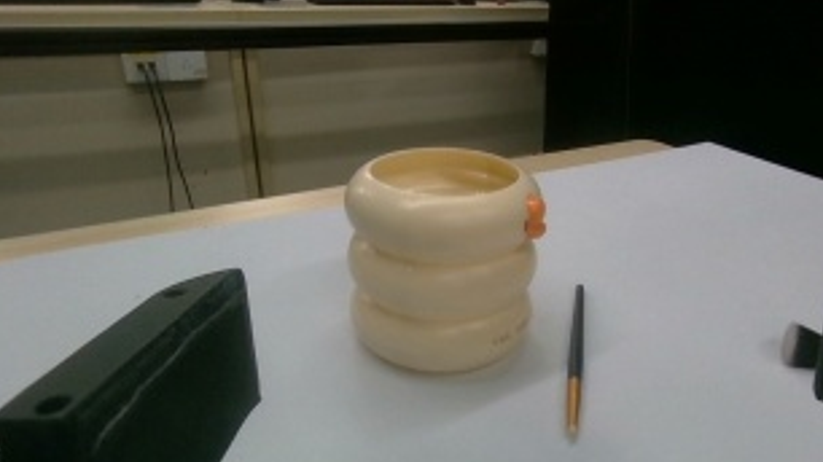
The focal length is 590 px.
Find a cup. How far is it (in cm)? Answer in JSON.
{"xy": [442, 259], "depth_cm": 27.5}
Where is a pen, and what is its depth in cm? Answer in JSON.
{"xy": [574, 355], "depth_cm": 32.3}
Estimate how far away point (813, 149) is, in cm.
120.5
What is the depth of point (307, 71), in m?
1.547
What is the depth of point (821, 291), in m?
0.410
